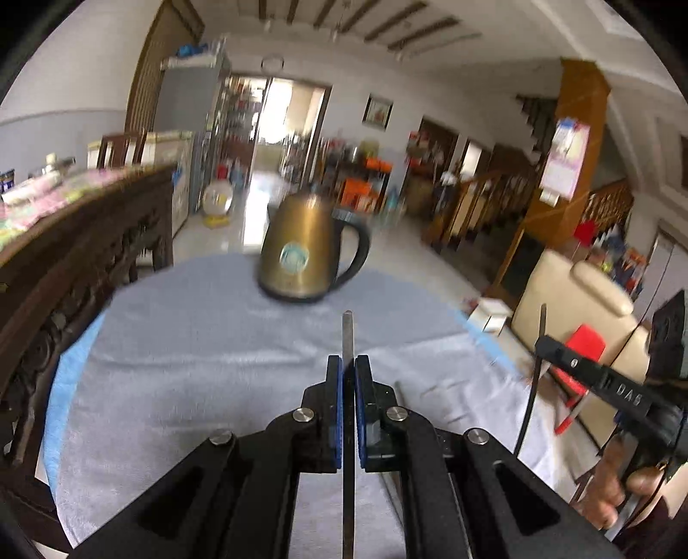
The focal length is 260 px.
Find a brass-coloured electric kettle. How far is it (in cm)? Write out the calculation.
Location: (301, 258)
Edge pixels: (306, 300), (324, 198)
Span in pixels = √((324 - 306)² + (300 - 198)²) = 104 px
Actual span ≈ 20.0 cm
Depth = focal length · actual span / span in pixels = 260 · 20.0 / 104 = 50.0 cm
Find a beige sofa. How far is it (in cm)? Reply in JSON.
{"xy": [568, 293], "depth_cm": 125.8}
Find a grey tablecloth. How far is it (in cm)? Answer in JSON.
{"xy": [194, 344], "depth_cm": 35.8}
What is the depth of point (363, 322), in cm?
51.9
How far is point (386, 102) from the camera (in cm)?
369.1
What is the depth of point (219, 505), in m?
0.046
